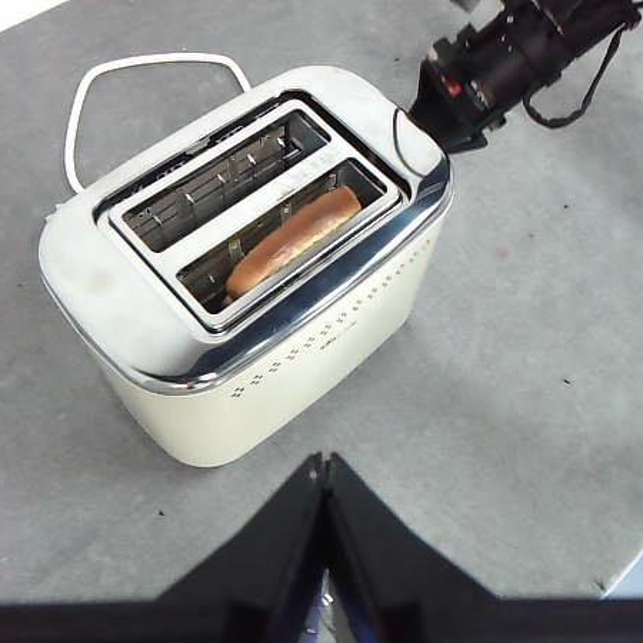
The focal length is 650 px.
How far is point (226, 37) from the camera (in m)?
0.712
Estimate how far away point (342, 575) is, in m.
0.100
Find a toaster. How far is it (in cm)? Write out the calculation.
Location: (272, 359)
Opposite edges: (100, 364), (434, 141)
Size in the image = √((434 − 100)² + (364 − 141)²) = 402 px
Real size ≈ 24.6 cm
Distance = focal length × real size ÷ size in the image = 650 × 24.6 ÷ 402 = 39.8 cm
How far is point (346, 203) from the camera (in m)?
0.384
